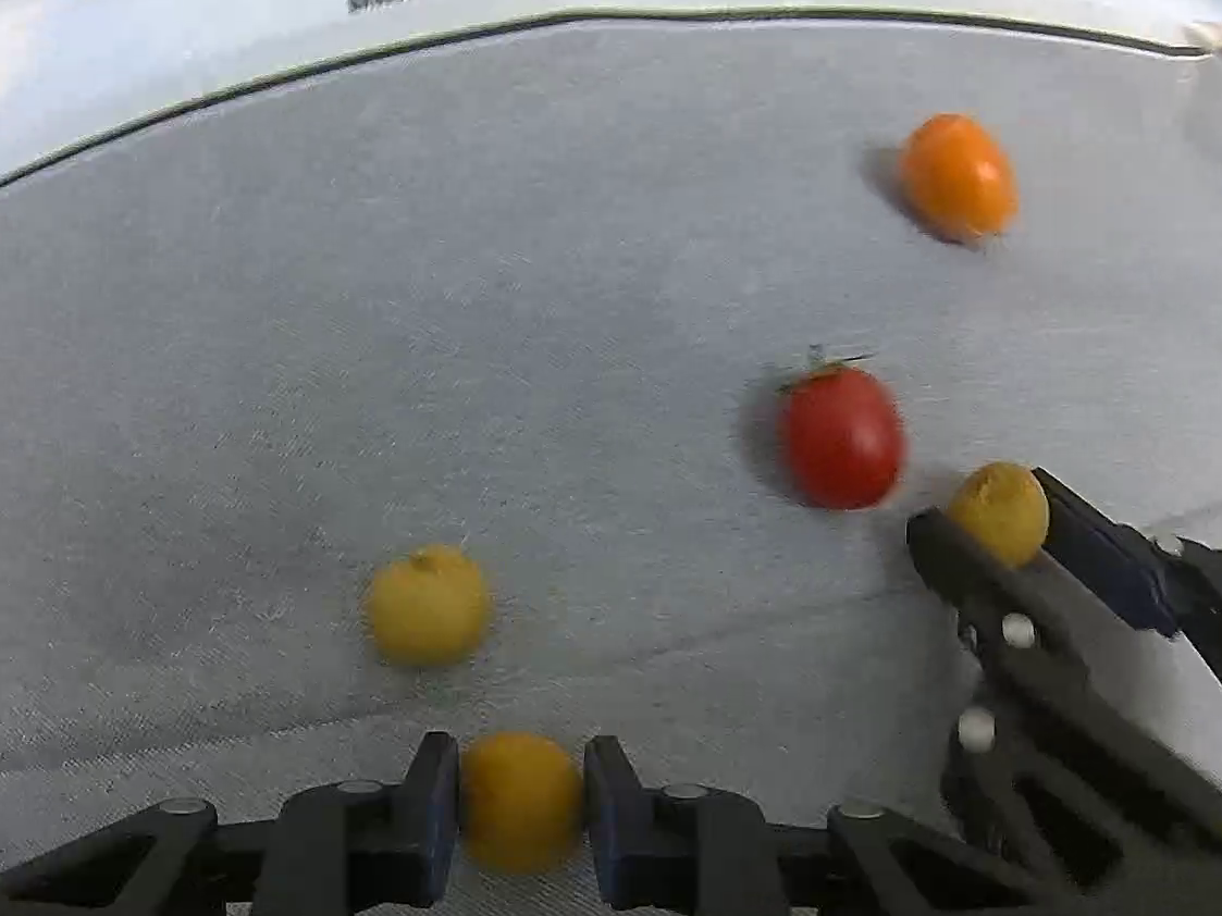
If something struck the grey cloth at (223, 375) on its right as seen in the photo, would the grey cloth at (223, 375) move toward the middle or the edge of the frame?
the edge
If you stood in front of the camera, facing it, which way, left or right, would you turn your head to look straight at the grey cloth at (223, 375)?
right
